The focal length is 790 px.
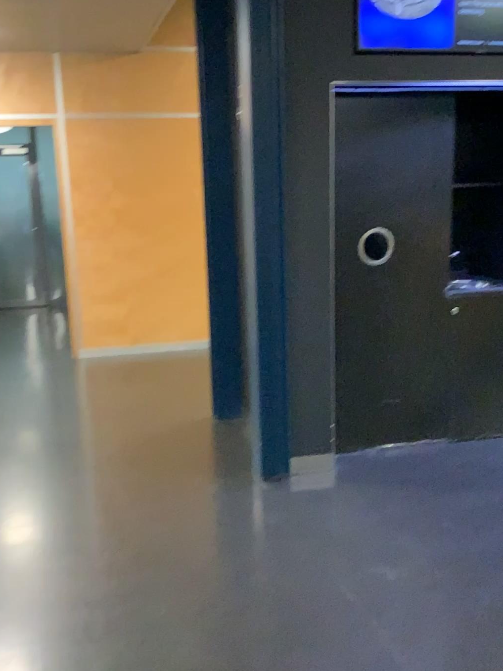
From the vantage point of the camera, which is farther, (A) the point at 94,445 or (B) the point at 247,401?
(A) the point at 94,445

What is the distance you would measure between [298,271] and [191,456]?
1.28 metres

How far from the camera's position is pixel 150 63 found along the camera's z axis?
16.6 feet

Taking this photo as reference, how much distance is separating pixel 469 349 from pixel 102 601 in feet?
8.22

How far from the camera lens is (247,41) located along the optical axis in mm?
3530

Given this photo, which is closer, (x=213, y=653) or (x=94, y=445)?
(x=213, y=653)

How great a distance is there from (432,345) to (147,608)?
226 centimetres

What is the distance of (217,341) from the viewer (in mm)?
3844

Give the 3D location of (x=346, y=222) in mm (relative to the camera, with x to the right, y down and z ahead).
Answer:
(488, -571, 4040)

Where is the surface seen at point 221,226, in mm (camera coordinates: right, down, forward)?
(-146, -520, 3800)

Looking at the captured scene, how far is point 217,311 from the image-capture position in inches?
152

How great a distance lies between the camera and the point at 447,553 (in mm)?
3054

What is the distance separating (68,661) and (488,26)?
336 cm

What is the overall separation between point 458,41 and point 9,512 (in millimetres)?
3071

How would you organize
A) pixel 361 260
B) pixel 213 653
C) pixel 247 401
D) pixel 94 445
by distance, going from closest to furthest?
1. pixel 213 653
2. pixel 247 401
3. pixel 361 260
4. pixel 94 445

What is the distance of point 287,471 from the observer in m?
3.91

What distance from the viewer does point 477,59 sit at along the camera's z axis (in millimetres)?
3830

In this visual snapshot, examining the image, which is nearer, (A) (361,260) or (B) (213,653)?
(B) (213,653)

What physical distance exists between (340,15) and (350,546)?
2.35 meters

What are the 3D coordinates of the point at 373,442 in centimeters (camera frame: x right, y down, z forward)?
(67, 59, 431)

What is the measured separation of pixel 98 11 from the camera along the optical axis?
4732 millimetres

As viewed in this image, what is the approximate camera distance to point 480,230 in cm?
479

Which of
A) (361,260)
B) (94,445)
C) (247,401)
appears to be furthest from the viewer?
(94,445)
